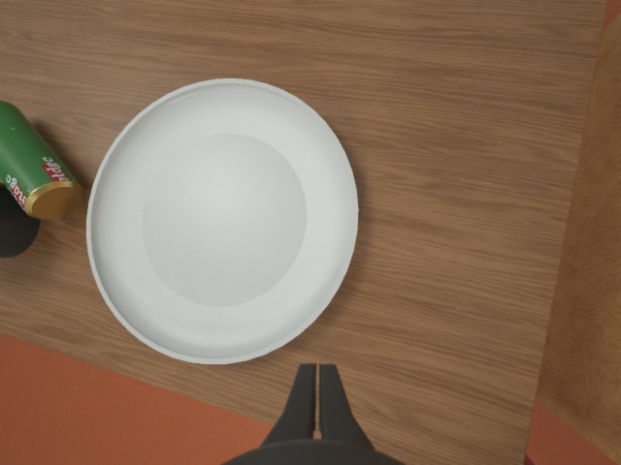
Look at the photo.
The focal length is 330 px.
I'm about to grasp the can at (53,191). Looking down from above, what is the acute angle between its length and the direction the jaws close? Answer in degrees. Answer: 46
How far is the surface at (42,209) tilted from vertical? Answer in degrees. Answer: 0
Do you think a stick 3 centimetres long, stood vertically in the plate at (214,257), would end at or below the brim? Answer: nope
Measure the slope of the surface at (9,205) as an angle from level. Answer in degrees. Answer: 88
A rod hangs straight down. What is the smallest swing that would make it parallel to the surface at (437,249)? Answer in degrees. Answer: 90
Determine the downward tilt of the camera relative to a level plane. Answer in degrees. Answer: 78
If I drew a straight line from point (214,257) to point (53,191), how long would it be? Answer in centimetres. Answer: 17
